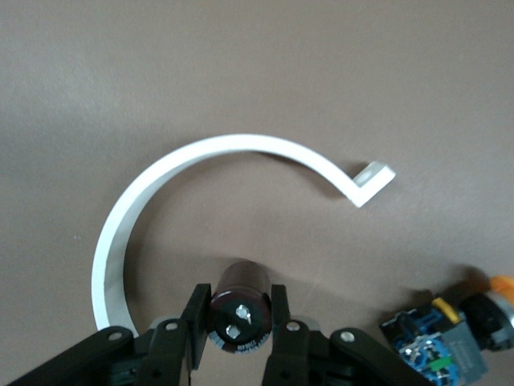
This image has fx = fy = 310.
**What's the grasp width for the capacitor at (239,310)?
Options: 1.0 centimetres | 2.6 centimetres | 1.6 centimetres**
2.6 centimetres

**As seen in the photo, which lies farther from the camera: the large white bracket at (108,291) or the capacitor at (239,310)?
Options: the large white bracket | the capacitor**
the large white bracket

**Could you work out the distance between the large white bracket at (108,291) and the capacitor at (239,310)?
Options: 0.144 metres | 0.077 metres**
0.077 metres

